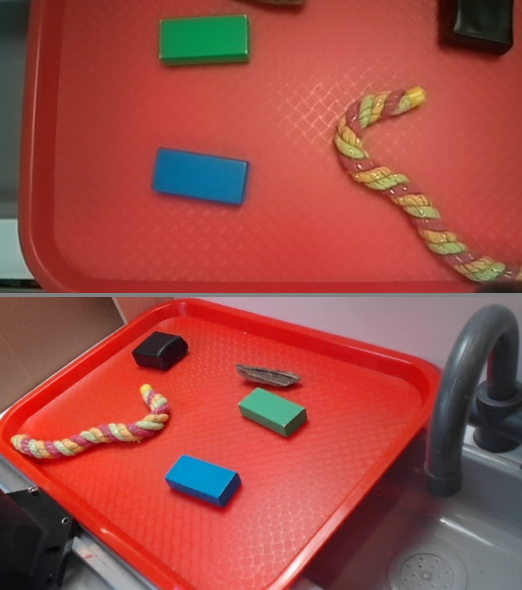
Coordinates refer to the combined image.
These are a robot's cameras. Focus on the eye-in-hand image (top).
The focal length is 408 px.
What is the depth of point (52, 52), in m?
0.26
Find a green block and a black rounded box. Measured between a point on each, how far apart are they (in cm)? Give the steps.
Green block: pixel (205, 40), depth ≈ 26.0 cm
Black rounded box: pixel (478, 14), depth ≈ 25.3 cm
Gap in the image plane ≈ 17.6 cm
Depth gap = 26.0 − 25.3 = 0.7 cm
Straight-line distance = √(gap in the image plane² + depth gap²) = √(17.6² + 0.7²) = 17.6 cm
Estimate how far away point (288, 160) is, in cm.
26.4
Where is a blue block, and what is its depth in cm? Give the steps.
Location: (202, 176)
Edge pixels: (154, 168), (245, 184)
Size in the image = √((245 − 154)² + (184 − 168)²) = 92 px
Physical size ≈ 5.9 cm
Distance from the camera = focal length × physical size / size in the image = 408 × 5.9 / 92 = 26.2 cm
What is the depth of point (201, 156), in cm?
25.8
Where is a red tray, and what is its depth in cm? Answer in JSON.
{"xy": [305, 260], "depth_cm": 26.1}
